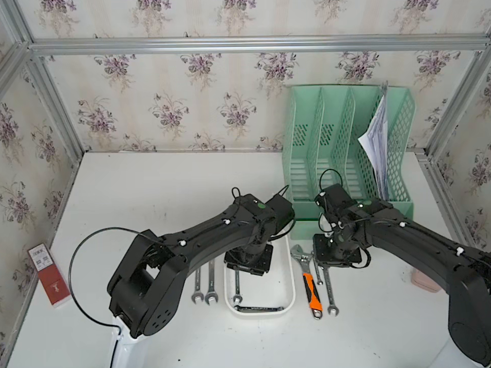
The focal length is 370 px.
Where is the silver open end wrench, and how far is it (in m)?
(332, 307), 0.893 m
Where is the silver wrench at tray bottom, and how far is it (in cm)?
(241, 308), 89.2 cm
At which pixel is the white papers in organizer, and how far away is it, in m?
(374, 138), 0.883 m
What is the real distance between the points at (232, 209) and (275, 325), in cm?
37.4
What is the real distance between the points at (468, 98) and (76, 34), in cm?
110.6
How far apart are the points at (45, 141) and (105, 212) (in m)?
0.273
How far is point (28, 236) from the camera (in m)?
0.983
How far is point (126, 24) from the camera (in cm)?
94.4
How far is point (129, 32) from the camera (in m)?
0.961
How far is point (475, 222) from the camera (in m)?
1.079
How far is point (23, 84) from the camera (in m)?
0.987
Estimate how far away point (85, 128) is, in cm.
119.1
